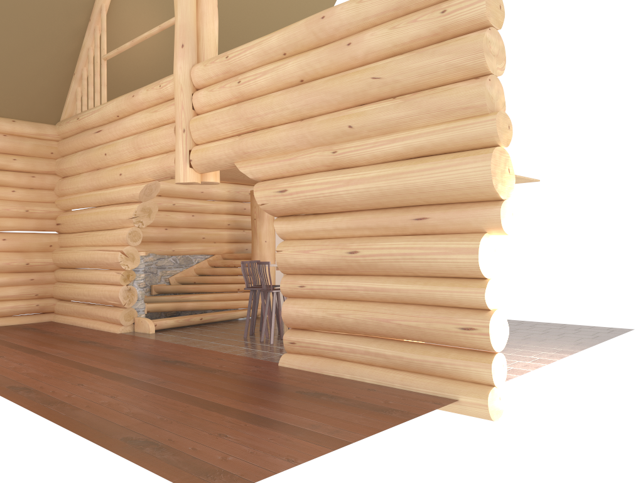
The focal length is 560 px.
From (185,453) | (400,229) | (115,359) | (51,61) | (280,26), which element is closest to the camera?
(185,453)

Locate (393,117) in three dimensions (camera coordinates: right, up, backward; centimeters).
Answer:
(79, 135, -609)

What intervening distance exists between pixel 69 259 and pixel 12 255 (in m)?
1.30

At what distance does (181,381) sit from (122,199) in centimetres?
514

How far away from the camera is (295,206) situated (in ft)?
23.4

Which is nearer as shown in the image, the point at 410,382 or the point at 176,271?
the point at 410,382

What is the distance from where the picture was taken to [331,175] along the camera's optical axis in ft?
22.1

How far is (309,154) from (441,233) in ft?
6.88

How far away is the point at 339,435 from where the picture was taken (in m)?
4.44

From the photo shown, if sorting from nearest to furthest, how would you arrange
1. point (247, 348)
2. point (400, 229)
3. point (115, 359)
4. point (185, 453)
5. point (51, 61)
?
point (185, 453), point (400, 229), point (115, 359), point (247, 348), point (51, 61)

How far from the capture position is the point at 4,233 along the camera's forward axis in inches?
469

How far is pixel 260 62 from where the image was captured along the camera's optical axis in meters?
7.83

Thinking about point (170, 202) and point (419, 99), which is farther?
point (170, 202)

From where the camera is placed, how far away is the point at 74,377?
6.71 meters

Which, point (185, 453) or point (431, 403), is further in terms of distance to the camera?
point (431, 403)

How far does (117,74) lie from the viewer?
41.5 feet

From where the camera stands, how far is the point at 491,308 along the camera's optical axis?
543cm

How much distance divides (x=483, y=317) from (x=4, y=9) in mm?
10499

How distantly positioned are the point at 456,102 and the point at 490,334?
230 centimetres

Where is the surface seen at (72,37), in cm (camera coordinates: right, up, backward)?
(-517, 424, -1157)

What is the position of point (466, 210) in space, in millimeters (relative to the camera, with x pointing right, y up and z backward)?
(1453, 312, -5591)

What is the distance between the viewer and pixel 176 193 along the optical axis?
12637 millimetres

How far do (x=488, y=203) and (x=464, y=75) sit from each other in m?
1.33
